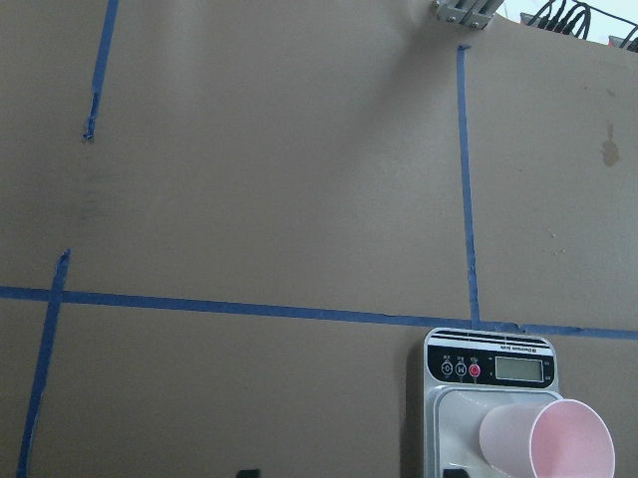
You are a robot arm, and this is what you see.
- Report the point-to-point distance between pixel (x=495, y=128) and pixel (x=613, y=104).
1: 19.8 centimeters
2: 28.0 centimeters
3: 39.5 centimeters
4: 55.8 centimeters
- 1
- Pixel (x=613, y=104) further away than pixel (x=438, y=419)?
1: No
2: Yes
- 2
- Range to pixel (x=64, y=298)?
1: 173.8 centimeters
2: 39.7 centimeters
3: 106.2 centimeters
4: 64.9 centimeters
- 2
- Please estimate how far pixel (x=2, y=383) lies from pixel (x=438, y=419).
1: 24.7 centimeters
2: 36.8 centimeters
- 2
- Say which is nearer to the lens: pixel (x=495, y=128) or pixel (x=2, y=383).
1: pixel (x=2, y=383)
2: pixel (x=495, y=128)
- 1
